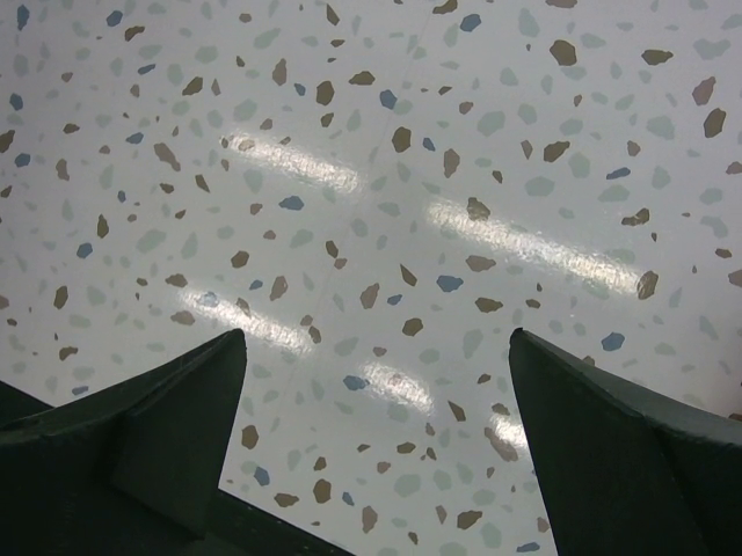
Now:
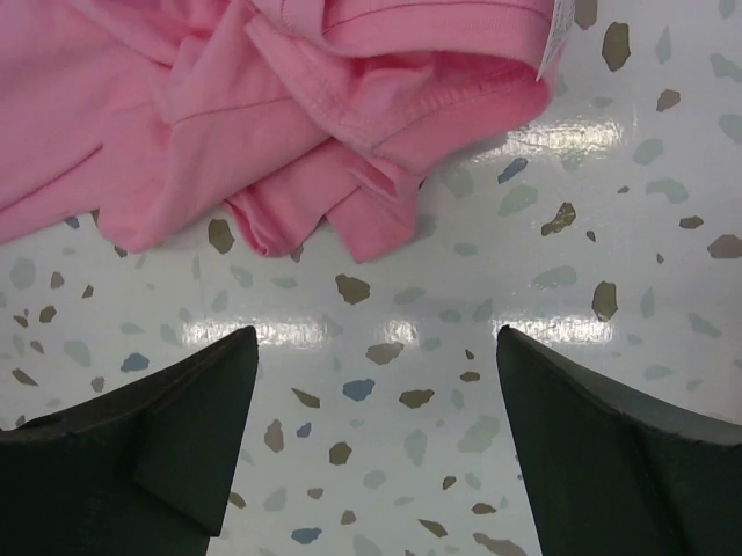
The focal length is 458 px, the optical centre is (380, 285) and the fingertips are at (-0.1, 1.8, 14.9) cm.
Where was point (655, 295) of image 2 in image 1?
[682, 294]
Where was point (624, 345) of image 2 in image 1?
[649, 321]
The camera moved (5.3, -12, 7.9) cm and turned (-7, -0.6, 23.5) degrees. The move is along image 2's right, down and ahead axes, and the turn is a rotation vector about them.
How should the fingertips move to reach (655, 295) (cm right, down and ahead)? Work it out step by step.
In image 1: (682, 294)
Lens distortion: small
With the camera's turn undone = (682, 294) rotated by (7, 0.6, -23.5) degrees = (662, 113)
Disparity in y = 113 - 295 = -182 px
Pixels from centre = 113 - 285 = -172 px
Depth = (focal length * move down - pixels from centre * move ahead) / disparity = (458 * (-12) - (-172) * 7.9) / (-182) = (-5496 - (-1358.8)) / (-182) = -4137.2 / (-182) = 22.7 cm
Right of the camera ~ 13.8 cm
Down from the camera ~ 0.5 cm
From the fingertips = (right, down, depth) - fingertips = (13.8, 0.5, 22.7) - (-0.1, 1.8, 14.9) = (13.9, -1.3, 7.8) cm
Between the fingers? no
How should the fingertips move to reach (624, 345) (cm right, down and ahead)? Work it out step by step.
In image 1: (649, 321)
Lens distortion: small
With the camera's turn undone = (649, 321) rotated by (7, 0.6, -23.5) degrees = (639, 153)
Disparity in y = 153 - 345 = -192 px
Pixels from centre = 153 - 285 = -132 px
Depth = (focal length * move down - pixels from centre * move ahead) / disparity = (458 * (-12) - (-132) * 7.9) / (-192) = (-5496 - (-1042.8)) / (-192) = -4453.2 / (-192) = 23.2 cm
Right of the camera ~ 12.5 cm
Down from the camera ~ 3.1 cm
From the fingertips = (right, down, depth) - fingertips = (12.5, 3.1, 23.2) - (-0.1, 1.8, 14.9) = (12.6, 1.3, 8.3) cm
Between the fingers? no
